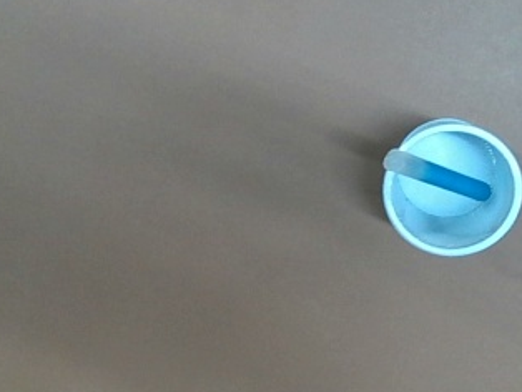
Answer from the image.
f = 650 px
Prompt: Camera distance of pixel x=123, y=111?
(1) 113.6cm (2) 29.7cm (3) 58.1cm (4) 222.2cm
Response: (3)

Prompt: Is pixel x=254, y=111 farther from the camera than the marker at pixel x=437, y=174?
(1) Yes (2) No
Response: (1)

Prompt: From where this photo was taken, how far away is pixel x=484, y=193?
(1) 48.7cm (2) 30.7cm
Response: (1)

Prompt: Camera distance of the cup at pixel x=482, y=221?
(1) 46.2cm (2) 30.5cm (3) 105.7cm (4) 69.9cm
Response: (1)

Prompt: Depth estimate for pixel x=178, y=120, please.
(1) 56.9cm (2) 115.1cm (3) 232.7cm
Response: (1)

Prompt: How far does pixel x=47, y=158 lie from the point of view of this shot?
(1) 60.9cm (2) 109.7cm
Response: (1)

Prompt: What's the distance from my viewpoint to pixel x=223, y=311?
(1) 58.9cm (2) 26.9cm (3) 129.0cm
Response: (1)

